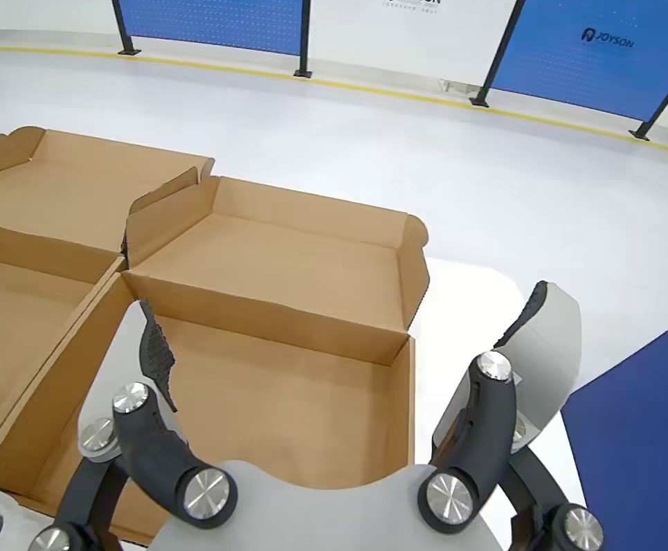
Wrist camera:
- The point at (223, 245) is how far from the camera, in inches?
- It's about 17.6in away.
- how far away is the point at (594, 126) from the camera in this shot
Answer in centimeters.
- It's about 271.6cm away.
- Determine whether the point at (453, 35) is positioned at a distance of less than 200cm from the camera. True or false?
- False.
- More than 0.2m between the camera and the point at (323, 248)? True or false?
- True.
